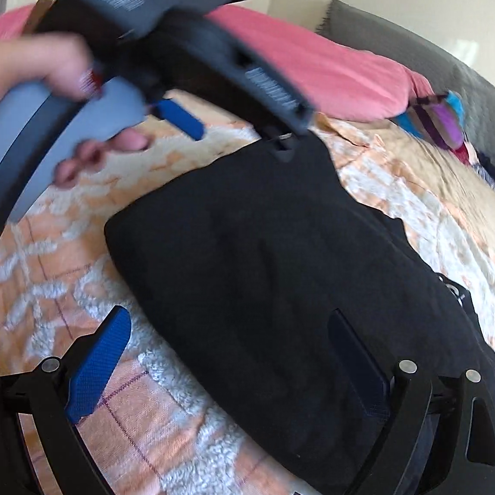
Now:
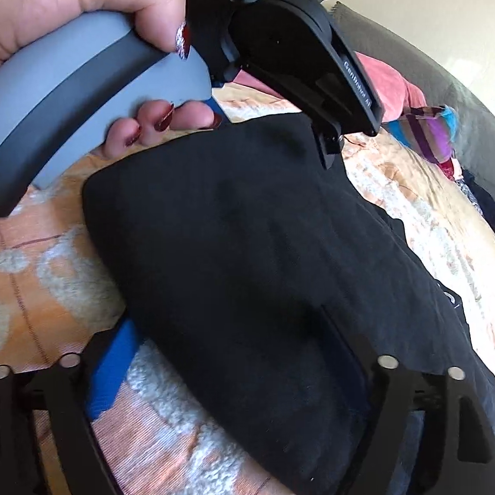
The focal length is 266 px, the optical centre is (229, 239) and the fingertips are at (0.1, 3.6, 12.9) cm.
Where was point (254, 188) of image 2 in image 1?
[243, 212]
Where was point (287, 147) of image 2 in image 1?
[276, 170]
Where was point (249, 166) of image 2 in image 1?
[240, 194]
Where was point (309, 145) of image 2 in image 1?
[295, 161]
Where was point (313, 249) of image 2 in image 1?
[298, 262]
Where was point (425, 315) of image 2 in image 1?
[419, 311]
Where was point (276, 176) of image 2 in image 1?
[265, 199]
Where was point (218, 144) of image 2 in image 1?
[211, 179]
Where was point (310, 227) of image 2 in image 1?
[296, 241]
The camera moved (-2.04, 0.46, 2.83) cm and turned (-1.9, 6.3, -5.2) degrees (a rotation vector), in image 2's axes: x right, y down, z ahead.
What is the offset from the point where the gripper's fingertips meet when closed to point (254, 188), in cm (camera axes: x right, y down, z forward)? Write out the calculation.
Same point in image 1: (243, 212)
Lens distortion: small
With the camera's turn undone = (243, 212) rotated by (1.9, -6.3, 5.2) degrees = (217, 203)
Shift in x = 217 - 254 = -37 px
Pixels from centre = 217 - 229 = -12 px
Depth = (focal length × move right - pixels from centre × move ahead) / shift = (266 × (-2.04) - (-12) × 2.83) / (-37) = (-542.64 - (-33.96)) / (-37) = -508.68 / (-37) = 13.7 cm
Right of the camera = (x - centre x) × depth / focal length = (254 - 229) × 13.7 / 266 = 1.3 cm
Down from the camera = (y - centre y) × depth / focal length = (188 - 239) × 13.7 / 266 = -2.6 cm
From the fingertips = (right, down, depth) - fingertips = (1.3, -2.6, 13.7) - (0.1, 3.6, 12.9) = (1.2, -6.2, 0.8) cm
Is that point where the fingertips would close? no
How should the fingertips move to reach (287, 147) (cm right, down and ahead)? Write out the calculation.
Same point in image 1: (276, 170)
Lens distortion: small
With the camera's turn undone = (276, 170) rotated by (1.9, -6.3, 5.2) degrees = (253, 165)
Shift in x = 253 - 287 = -34 px
Pixels from centre = 253 - 229 = 24 px
Depth = (focal length × move right - pixels from centre × move ahead) / shift = (266 × (-2.04) - 24 × 2.83) / (-34) = (-542.64 - 67.92) / (-34) = -610.56 / (-34) = 18.0 cm
Right of the camera ≈ 4.2 cm
Down from the camera ≈ -6.6 cm
From the fingertips = (right, down, depth) - fingertips = (4.2, -6.6, 18.0) - (0.1, 3.6, 12.9) = (4.1, -10.2, 5.1) cm
Is that point where the fingertips would close? no
